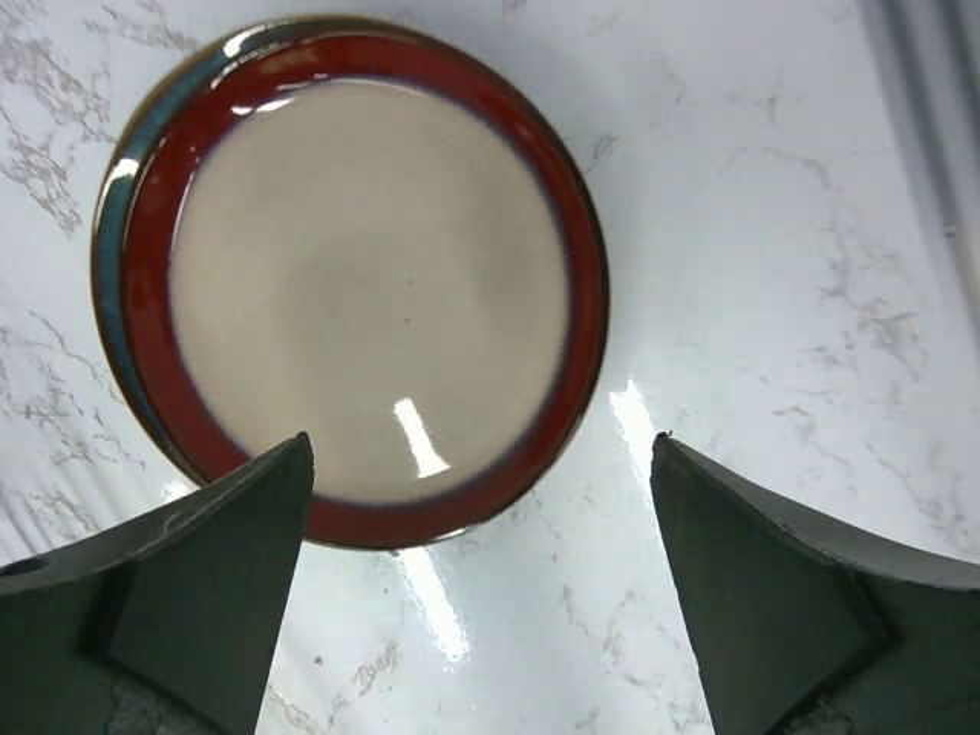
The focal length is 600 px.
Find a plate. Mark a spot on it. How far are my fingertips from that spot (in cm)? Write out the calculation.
Where the fingertips would meet: pixel (479, 452), depth ≈ 14.9 cm
Plate: pixel (348, 253), depth ≈ 24.3 cm
Forward = object depth - fingertip depth = 24.3 - 14.9 = 9.4 cm
Right of the fingertips ≈ -5.4 cm
Down from the fingertips ≈ -6.8 cm
Distance = √(forward² + right² + down²) = √(9.4² + (-5.4)² + (-6.8)²) = 12.8 cm
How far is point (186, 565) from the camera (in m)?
0.087
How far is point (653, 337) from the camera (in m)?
0.272
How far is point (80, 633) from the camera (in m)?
0.065
